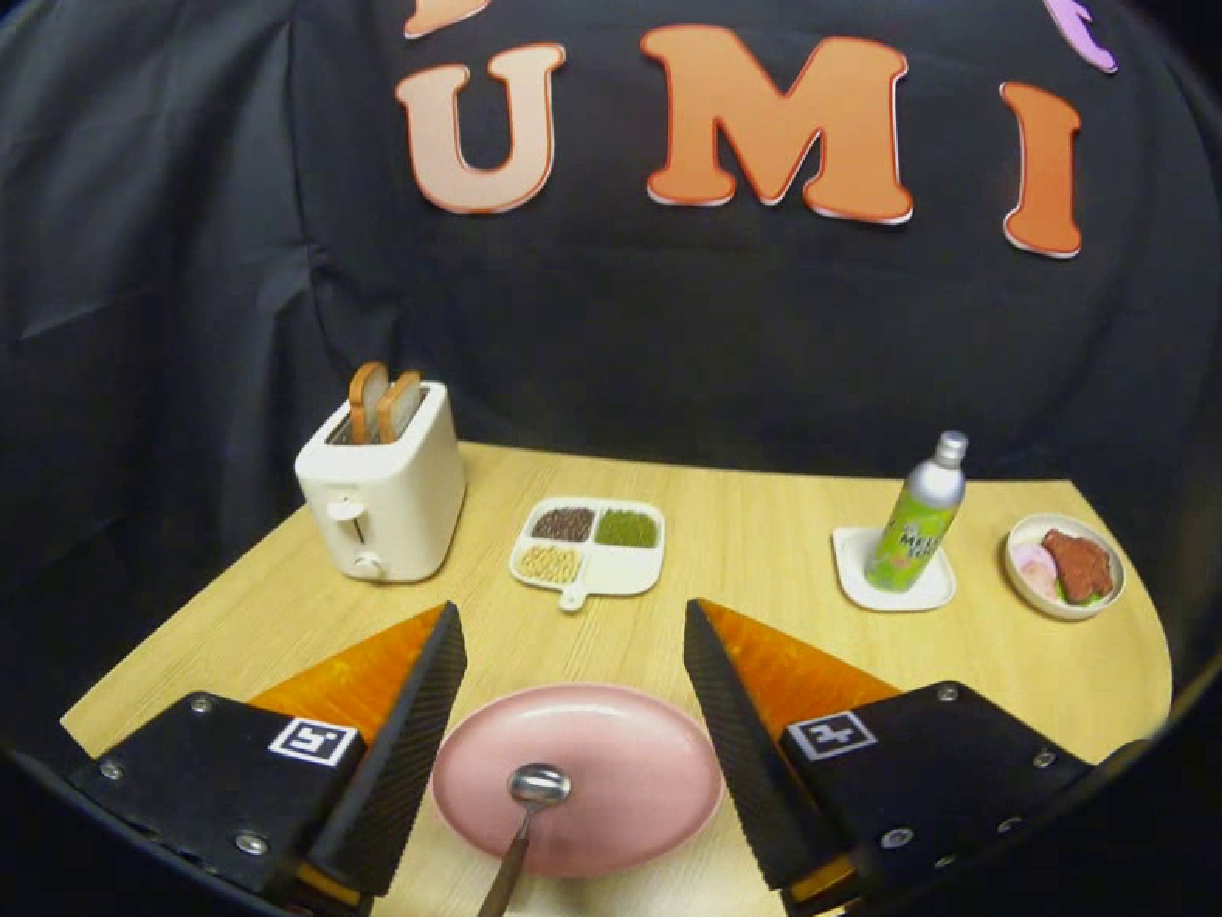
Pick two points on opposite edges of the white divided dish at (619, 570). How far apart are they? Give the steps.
Real size ~ 16.2 cm
Edges: (513, 549), (663, 560)
Size in the image = sqrt((663 - 513)**2 + (560 - 549)**2) = 150 px
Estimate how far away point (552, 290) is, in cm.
74.8
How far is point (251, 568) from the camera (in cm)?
48.8
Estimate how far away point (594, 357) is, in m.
0.777
